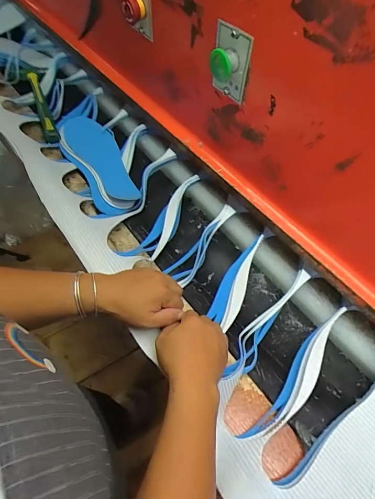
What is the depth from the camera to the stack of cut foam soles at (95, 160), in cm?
66.1
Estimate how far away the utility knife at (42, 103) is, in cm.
72.0
